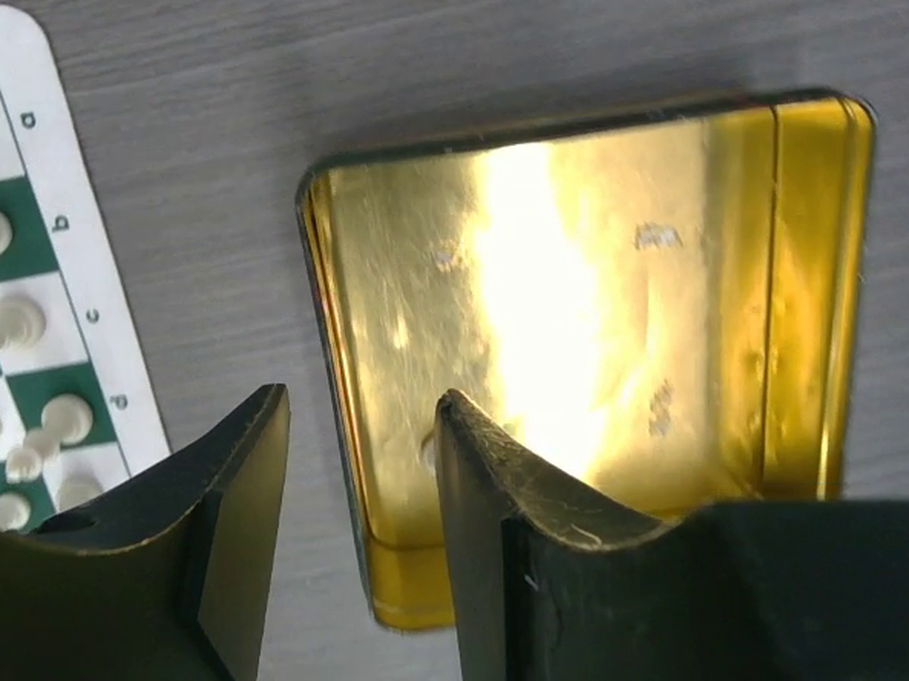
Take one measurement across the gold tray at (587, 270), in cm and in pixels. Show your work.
Physical span: about 19.1 cm
Edges: (334, 399), (854, 319)
Span in the image = sqrt((854 - 334)^2 + (399 - 319)^2) = 526 px
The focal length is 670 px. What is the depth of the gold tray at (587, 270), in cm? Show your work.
Distance = focal length * physical span / span in the image = 670 * 19.1 / 526 = 24.3 cm
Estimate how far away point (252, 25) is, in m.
0.227
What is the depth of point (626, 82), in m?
0.234
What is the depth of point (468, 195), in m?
0.243
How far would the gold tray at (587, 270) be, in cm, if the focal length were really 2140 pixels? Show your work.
Distance = focal length * physical span / span in the image = 2140 * 19.1 / 526 = 77.7 cm
